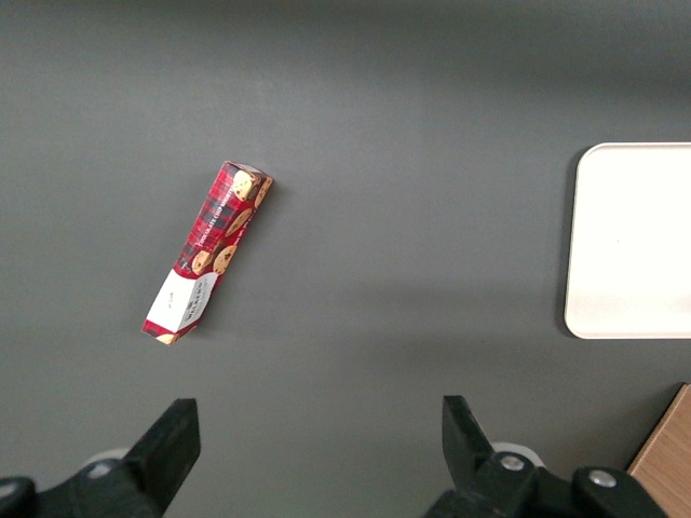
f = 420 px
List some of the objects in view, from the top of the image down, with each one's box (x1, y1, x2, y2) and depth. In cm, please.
white tray: [565, 142, 691, 339]; 55.7 cm
red cookie box: [143, 162, 273, 344]; 44.7 cm

